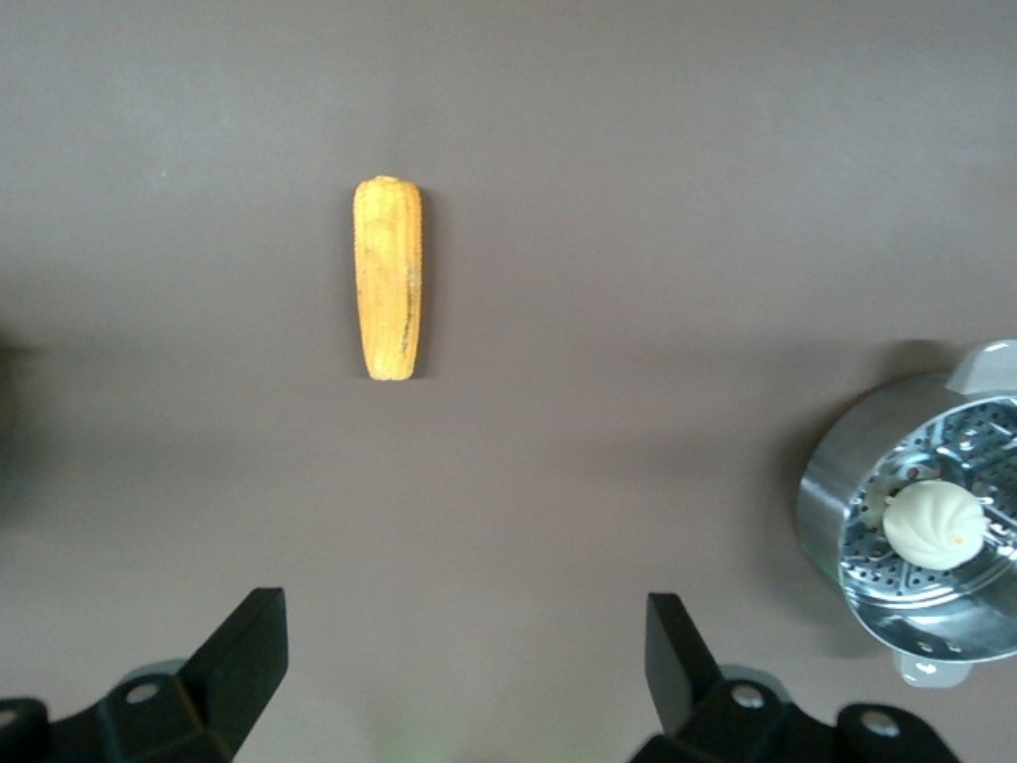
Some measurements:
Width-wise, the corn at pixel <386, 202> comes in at 48 mm.
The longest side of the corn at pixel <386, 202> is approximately 152 mm.
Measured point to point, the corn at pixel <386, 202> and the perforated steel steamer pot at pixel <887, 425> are 418 mm apart.
